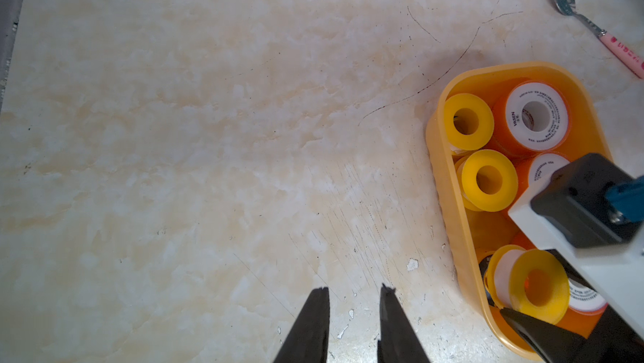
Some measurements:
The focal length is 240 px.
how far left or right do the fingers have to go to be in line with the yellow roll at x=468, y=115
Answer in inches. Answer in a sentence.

The left-right offset of the yellow roll at x=468, y=115 with respect to the end effector is 5.0 inches to the right.

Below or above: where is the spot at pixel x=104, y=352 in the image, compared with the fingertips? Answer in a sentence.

The spot at pixel x=104, y=352 appears below the fingertips in the image.

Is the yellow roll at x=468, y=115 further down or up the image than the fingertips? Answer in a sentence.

In the image, the yellow roll at x=468, y=115 appears further up.

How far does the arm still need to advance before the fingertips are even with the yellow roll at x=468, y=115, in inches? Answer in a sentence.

The approach-axis offset between the TCP and the yellow roll at x=468, y=115 is 7.6 inches.

